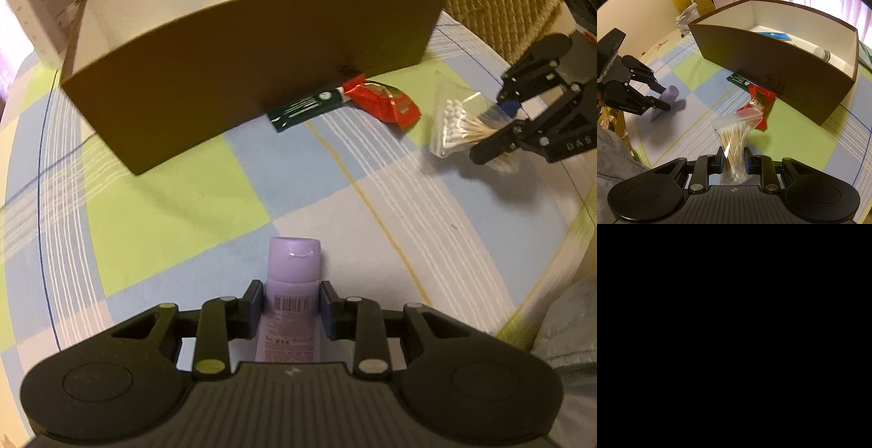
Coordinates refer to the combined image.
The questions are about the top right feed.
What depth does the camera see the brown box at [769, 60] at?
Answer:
It's about 167 millimeters away.
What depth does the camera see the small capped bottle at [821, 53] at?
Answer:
It's about 212 millimeters away.
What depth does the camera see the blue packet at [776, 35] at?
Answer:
It's about 299 millimeters away.
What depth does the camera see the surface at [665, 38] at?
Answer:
It's about 1237 millimeters away.
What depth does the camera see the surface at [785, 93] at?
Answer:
It's about 196 millimeters away.
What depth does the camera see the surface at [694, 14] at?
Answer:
It's about 875 millimeters away.
